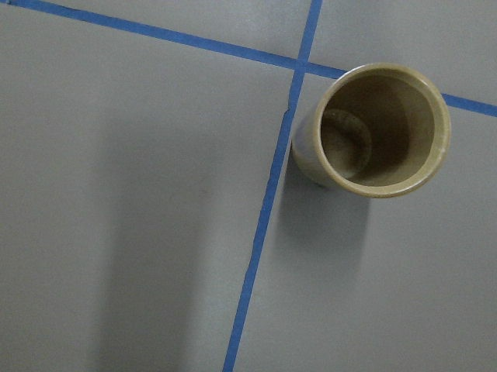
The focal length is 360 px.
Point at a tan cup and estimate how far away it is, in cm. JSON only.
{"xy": [375, 137], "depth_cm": 32.5}
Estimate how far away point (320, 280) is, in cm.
35.0
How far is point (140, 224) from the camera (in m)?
0.349
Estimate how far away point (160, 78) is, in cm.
34.4
